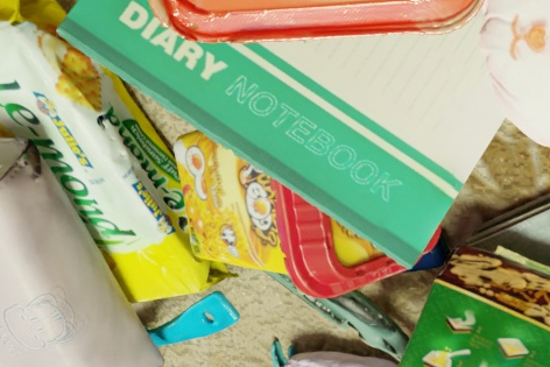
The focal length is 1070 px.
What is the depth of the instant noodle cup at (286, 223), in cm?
61.2
